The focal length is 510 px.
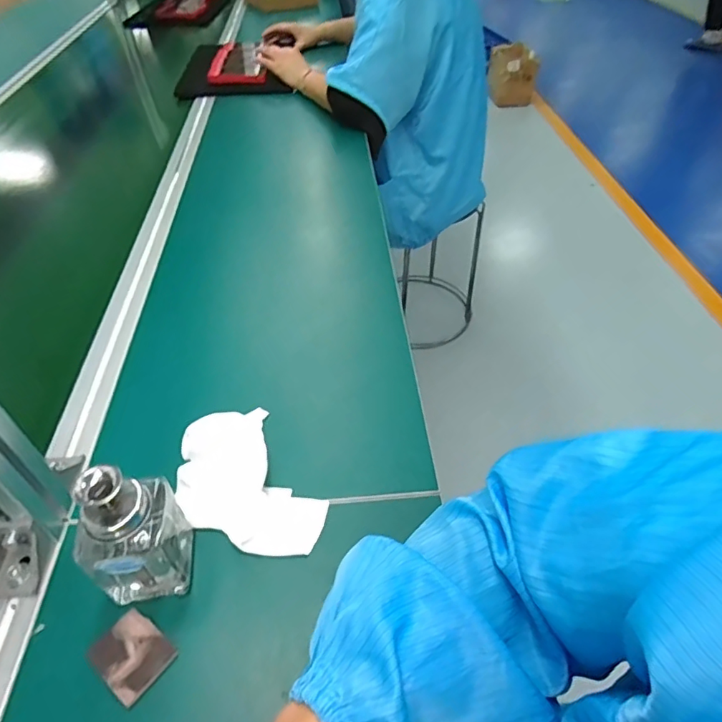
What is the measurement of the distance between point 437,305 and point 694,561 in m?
1.47

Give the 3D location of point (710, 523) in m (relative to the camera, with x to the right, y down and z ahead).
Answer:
(0.133, 0.062, 0.195)

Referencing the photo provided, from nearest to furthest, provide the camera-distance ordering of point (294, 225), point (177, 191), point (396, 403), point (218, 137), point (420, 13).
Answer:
point (177, 191) < point (420, 13) < point (218, 137) < point (294, 225) < point (396, 403)

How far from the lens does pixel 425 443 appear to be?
1549 mm

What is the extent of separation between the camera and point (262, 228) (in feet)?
4.22

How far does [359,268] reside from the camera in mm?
1360

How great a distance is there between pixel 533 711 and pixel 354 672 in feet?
0.35

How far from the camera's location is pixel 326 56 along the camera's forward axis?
4.381 ft

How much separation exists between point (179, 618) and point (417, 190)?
3.103 feet

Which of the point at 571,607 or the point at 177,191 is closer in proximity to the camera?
the point at 571,607

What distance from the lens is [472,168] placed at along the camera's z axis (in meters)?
1.17

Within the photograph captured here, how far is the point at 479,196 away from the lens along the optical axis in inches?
48.89

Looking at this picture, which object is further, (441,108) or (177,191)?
(441,108)

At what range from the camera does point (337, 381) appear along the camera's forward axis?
1505 millimetres

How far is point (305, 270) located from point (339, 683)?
3.843 feet

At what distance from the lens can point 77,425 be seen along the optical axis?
0.47 m

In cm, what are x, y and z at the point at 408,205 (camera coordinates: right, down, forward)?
(10.5, -34.3, 113.0)

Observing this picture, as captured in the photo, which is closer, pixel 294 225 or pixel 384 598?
pixel 384 598

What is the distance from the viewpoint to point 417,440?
60.71 inches

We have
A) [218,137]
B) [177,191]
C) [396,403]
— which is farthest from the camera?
[396,403]

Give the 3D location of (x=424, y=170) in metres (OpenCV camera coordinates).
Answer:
(0.133, -0.400, 1.076)

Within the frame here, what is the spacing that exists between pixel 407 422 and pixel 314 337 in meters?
0.38

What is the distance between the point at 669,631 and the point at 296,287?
1.26 m
